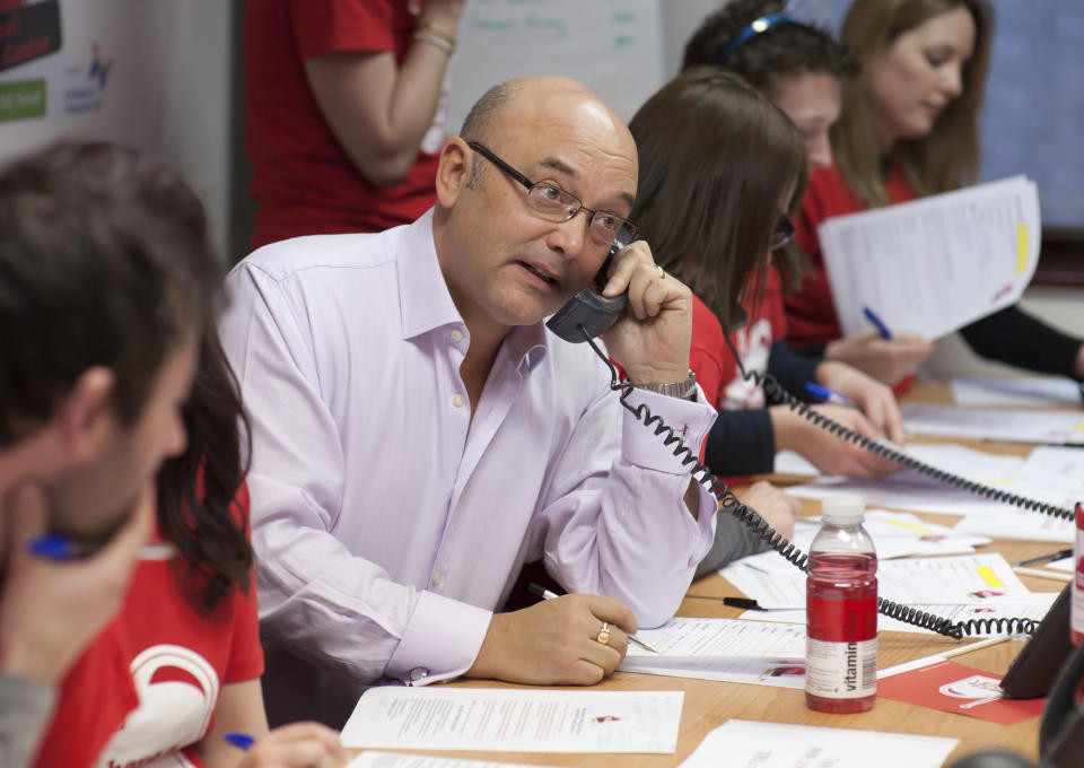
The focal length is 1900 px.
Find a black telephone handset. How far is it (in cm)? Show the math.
Pixel: (589, 307)
Endpoints: (565, 340), (627, 243)
Span in the image = sqrt((627 - 565)^2 + (340 - 243)^2) = 115 px
Physical span: about 11.3 cm
Depth = focal length * physical span / span in the image = 1900 * 11.3 / 115 = 186.7 cm
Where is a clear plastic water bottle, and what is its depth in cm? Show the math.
Pixel: (841, 610)
Endpoints: (839, 712), (844, 495)
Span in the image = sqrt((844 - 839)^2 + (712 - 495)^2) = 217 px
Physical span: about 18.0 cm
Depth = focal length * physical span / span in the image = 1900 * 18.0 / 217 = 157.6 cm
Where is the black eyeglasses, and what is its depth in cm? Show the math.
Pixel: (564, 204)
Endpoints: (469, 146), (631, 241)
Span in the image = sqrt((631 - 469)^2 + (241 - 146)^2) = 188 px
Physical span: about 17.9 cm
Depth = focal length * physical span / span in the image = 1900 * 17.9 / 188 = 180.9 cm
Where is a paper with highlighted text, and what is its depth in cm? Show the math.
Pixel: (514, 720)
Endpoints: (351, 720), (680, 720)
Span in the image = 680 - 351 = 329 px
Physical span: about 27.1 cm
Depth = focal length * physical span / span in the image = 1900 * 27.1 / 329 = 156.5 cm
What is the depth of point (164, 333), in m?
1.15
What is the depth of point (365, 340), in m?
1.79
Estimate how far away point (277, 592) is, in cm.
168.1
